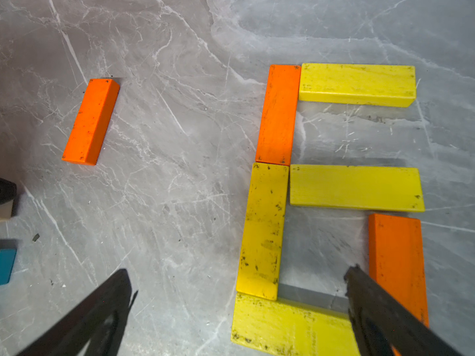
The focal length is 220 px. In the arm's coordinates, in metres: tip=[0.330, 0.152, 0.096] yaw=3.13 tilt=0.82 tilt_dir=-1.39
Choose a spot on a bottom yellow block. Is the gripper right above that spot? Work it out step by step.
Bottom yellow block: at (283, 328)
Spot straight below the gripper: (258, 264)
Error right in the image ≈ 0.016 m
Error up in the image ≈ -0.036 m
Image right, in the arm's axes = (cos(yaw), sin(yaw)) = (cos(3.13), sin(3.13)) = (-1.000, 0.012)
Image up, in the arm's axes = (-sin(yaw), cos(yaw)) = (-0.012, -1.000)
Move = error right × image right + error up × image up = 0.016 × (-1.000, 0.012) + (-0.036) × (-0.012, -1.000) = (-0.016, 0.036) m
New position = tip + move = (0.330, 0.152) + (-0.016, 0.036) = (0.314, 0.188) m
Distance to move = √((-0.016)² + 0.036²) = 0.039 m
Lined up (within 0.02 m)? 0.039 ≥ 0.02, so no
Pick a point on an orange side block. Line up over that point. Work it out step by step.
Orange side block: at (396, 254)
Spot straight below the gripper: (258, 264)
Error right in the image ≈ 0.092 m
Error up in the image ≈ 0.008 m
Image right, in the arm's axes = (cos(yaw), sin(yaw)) = (cos(3.13), sin(3.13)) = (-1.000, 0.012)
Image up, in the arm's axes = (-sin(yaw), cos(yaw)) = (-0.012, -1.000)
Move = error right × image right + error up × image up = 0.092 × (-1.000, 0.012) + 0.008 × (-0.012, -1.000) = (-0.092, -0.007) m
New position = tip + move = (0.330, 0.152) + (-0.092, -0.007) = (0.238, 0.145) m
Distance to move = √((-0.092)² + (-0.007)²) = 0.092 m
Lined up before moving (within 0.02 m)? 0.092 ≥ 0.02, so no
